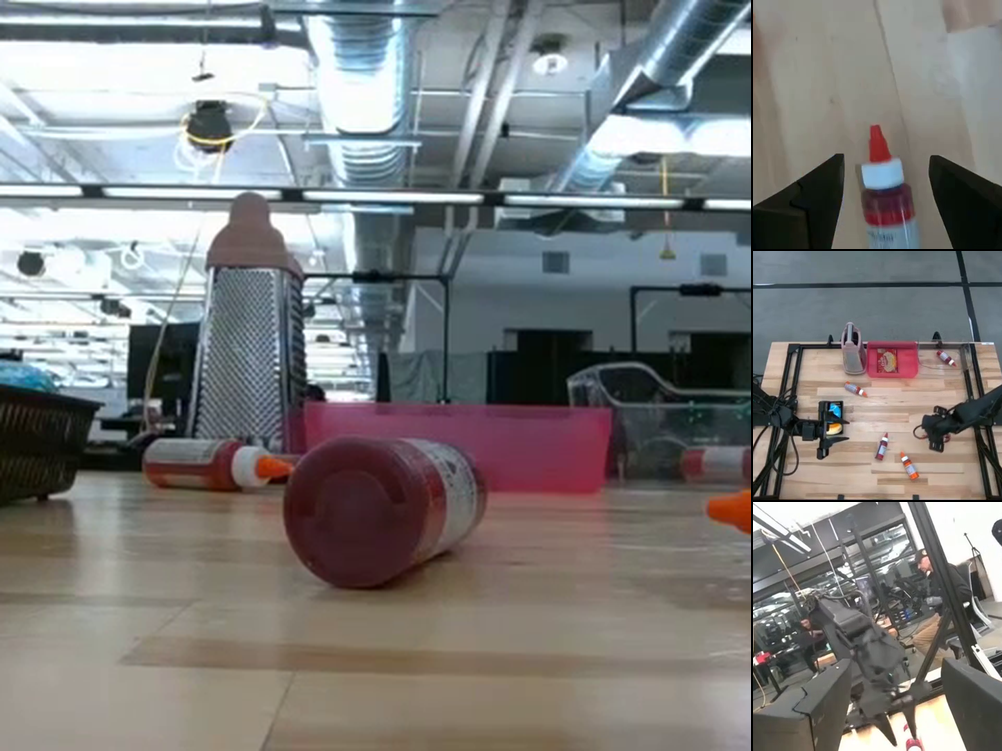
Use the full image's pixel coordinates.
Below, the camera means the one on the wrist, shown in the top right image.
How far forward must the end effector still travel before its fingertips draw level with the bottles at (883, 190) (mm)?
Answer:
23
In the wrist cam, what up/down offset separates the end effector's pointing axis from the bottles at (883, 190) (mm)? Use signs: + is up.
Answer:
-33
